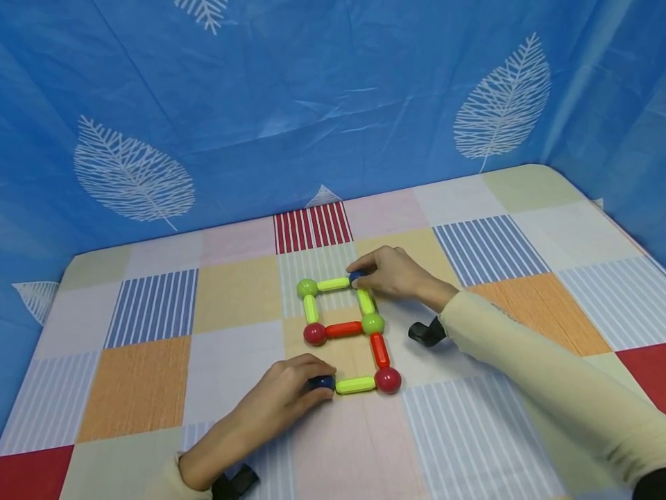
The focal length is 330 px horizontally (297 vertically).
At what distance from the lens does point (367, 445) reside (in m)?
0.40

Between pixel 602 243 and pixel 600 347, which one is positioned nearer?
pixel 600 347

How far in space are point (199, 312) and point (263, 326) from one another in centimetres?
12.0

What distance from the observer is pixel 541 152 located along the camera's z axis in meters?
0.68

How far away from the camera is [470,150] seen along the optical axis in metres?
0.63

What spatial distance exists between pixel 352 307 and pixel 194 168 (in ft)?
1.17

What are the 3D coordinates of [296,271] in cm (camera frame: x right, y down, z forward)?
(-6.4, 4.2, 57.0)

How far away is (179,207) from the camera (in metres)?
0.58

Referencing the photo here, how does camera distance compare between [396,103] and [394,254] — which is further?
[396,103]

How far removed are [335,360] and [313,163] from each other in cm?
36.4

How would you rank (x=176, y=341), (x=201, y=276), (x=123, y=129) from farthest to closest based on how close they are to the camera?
(x=201, y=276) → (x=176, y=341) → (x=123, y=129)

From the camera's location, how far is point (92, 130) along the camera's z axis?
1.399ft

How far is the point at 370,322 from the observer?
1.542ft

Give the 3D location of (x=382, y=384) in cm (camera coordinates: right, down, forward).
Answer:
(6.3, 19.1, 41.9)

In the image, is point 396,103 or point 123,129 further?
point 396,103

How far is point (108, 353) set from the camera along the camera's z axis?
49.4cm

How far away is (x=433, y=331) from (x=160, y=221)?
0.52m

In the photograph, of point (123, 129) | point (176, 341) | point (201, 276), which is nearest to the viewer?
point (123, 129)

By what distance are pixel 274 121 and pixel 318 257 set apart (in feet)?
0.84

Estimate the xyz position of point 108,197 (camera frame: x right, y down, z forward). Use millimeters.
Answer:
(-372, -97, 526)

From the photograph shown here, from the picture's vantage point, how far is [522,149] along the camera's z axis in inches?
25.84

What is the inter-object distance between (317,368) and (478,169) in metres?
0.54

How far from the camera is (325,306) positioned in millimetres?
525
